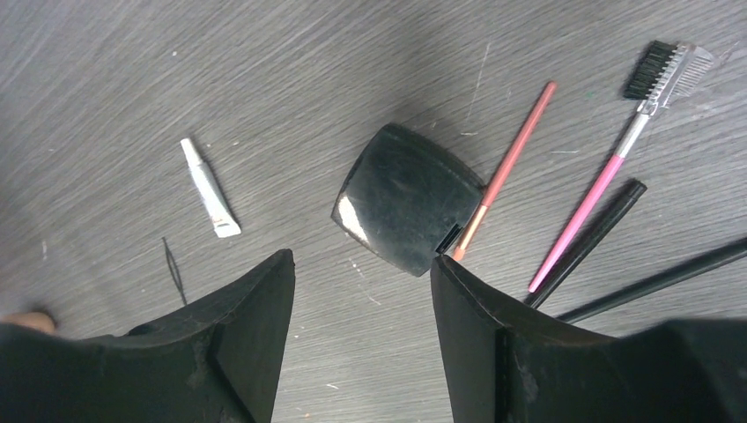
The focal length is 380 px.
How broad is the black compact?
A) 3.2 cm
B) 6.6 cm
B
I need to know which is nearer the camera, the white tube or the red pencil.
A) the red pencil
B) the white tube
A
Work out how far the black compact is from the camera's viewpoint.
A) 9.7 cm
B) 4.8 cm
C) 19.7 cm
C
